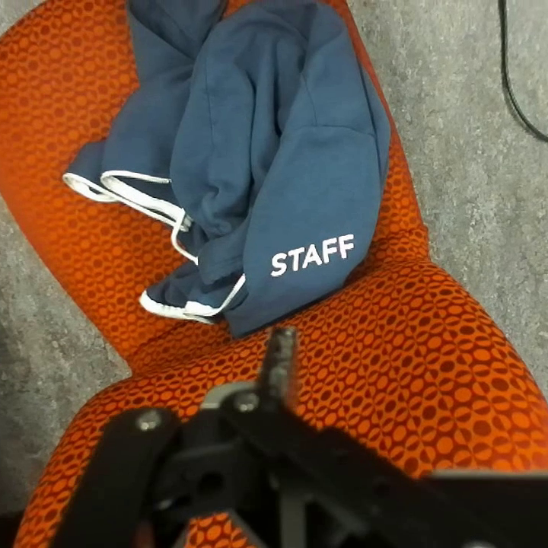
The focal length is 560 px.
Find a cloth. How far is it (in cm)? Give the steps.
Pixel: (242, 153)
Opposite edges: (113, 124), (381, 197)
Span in the image = √((381 − 113)² + (197 − 124)²) = 278 px
Physical span ≈ 32.7 cm
Distance from the camera = focal length × physical span ÷ span in the image = 560 × 32.7 ÷ 278 = 65.9 cm
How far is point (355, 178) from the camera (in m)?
0.642
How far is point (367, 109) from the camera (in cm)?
64.6
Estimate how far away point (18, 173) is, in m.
0.702
